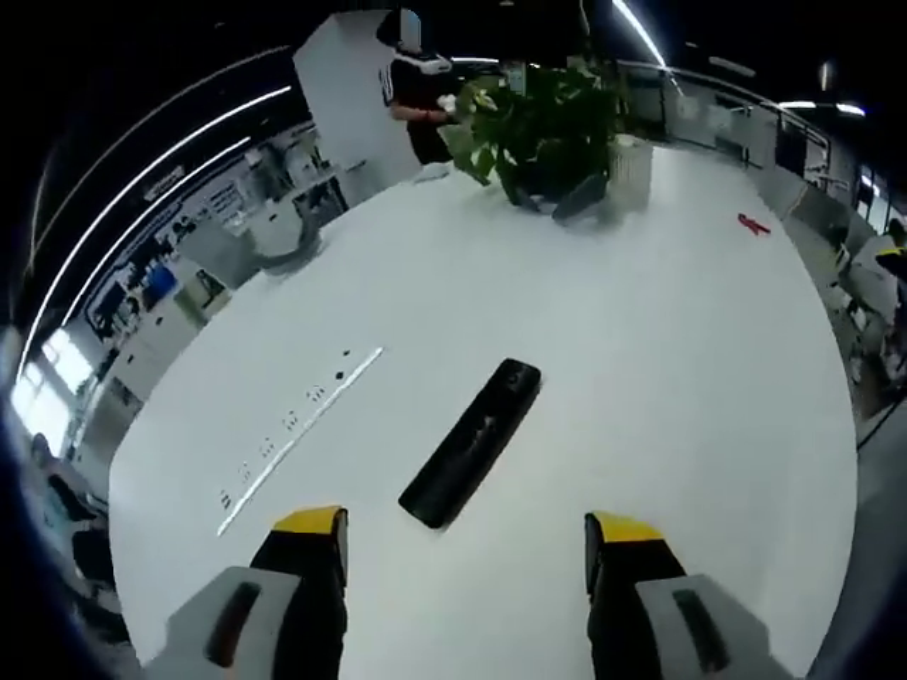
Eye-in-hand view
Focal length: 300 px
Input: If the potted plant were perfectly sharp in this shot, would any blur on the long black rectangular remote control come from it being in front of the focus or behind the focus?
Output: in front of the focus
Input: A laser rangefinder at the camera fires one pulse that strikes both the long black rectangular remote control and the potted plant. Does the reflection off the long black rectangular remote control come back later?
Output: no
